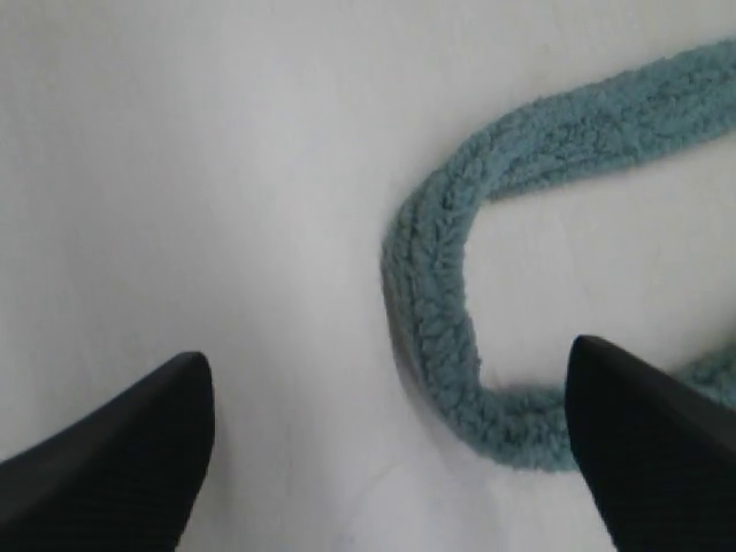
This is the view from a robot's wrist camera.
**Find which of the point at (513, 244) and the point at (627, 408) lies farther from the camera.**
The point at (513, 244).

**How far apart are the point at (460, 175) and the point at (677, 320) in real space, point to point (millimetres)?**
102mm.

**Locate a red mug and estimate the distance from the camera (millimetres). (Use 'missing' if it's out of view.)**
missing

